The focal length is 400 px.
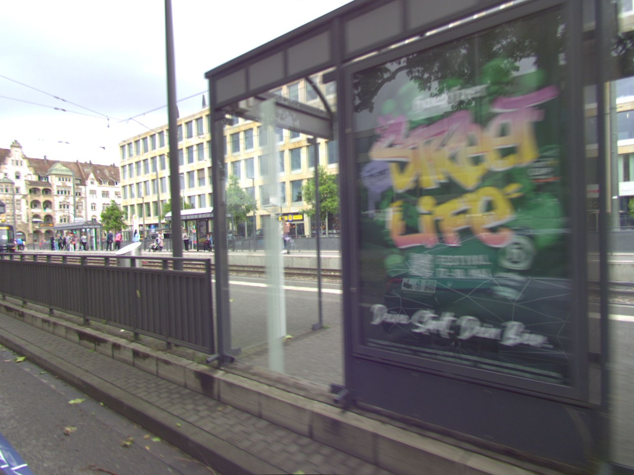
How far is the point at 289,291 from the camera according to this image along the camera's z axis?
7.19m

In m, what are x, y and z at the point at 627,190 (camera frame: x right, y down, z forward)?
(1.28, -0.19, 1.69)

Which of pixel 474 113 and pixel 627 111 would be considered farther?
pixel 474 113

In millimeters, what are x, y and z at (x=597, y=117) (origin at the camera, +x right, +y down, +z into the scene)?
(1205, -504, 1756)

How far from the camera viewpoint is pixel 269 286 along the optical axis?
8039 millimetres

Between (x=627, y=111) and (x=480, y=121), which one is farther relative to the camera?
(x=480, y=121)

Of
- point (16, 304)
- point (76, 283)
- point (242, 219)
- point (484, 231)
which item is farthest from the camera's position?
point (242, 219)

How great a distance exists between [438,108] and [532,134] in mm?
502

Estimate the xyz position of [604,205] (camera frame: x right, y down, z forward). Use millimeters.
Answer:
(1248, -136, 1777)

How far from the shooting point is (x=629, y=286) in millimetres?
1723

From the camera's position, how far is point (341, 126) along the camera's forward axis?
2.57m

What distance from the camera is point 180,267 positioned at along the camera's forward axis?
413cm

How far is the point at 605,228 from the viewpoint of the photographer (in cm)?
175

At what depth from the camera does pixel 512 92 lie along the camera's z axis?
1.99 m

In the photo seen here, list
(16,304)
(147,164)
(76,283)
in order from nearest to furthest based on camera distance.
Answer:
1. (76,283)
2. (16,304)
3. (147,164)

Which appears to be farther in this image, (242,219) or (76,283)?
(242,219)

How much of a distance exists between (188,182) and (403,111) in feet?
205

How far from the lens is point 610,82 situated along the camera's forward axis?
66.6 inches

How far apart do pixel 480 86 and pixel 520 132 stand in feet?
0.99

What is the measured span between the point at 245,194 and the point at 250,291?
38.0m

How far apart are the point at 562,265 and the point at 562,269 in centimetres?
2

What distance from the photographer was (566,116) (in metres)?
1.84

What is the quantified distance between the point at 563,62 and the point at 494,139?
0.42 m
